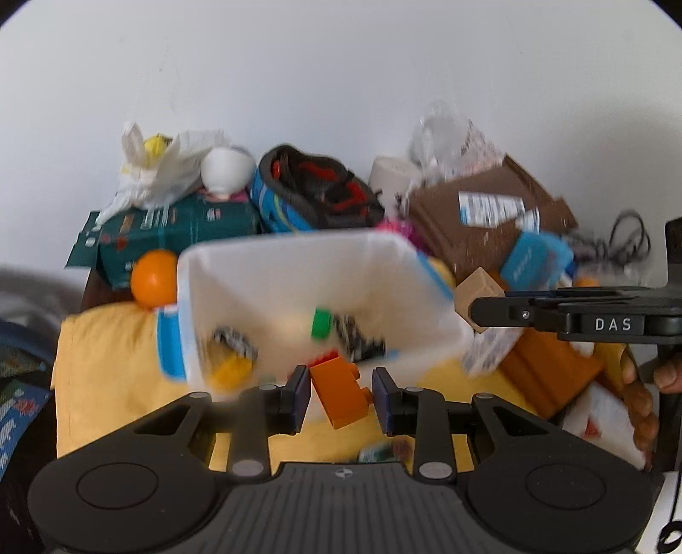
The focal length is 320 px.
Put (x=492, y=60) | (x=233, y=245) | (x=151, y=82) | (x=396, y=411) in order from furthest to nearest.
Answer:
(x=492, y=60)
(x=151, y=82)
(x=233, y=245)
(x=396, y=411)

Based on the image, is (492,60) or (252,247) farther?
(492,60)

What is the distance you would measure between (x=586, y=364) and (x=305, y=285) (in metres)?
0.42

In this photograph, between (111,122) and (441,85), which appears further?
(441,85)

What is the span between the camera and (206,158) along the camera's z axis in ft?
1.45

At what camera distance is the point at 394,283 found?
40.6 cm

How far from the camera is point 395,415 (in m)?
0.10

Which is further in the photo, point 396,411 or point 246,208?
point 246,208

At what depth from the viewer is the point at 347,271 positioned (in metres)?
0.41

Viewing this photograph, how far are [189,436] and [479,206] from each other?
1.807 feet

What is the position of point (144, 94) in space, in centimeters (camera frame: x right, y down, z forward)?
(-33.7, -36.3, 38.3)

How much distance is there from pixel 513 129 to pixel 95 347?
3.369ft

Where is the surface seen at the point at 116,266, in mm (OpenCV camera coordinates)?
(-344, -58, 402)

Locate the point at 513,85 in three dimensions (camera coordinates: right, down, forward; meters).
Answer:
(0.448, -0.565, 0.585)

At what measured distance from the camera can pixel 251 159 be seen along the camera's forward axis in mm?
474

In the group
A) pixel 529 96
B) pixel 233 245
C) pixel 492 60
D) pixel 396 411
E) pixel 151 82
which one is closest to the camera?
pixel 396 411

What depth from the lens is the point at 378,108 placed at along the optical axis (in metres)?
0.56

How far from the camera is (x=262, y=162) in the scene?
49.9 cm

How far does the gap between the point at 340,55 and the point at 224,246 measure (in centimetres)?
44.3

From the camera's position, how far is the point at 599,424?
0.29m

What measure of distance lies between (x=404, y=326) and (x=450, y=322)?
3.27 inches

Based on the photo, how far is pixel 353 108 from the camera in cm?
54.7

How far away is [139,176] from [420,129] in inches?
22.19
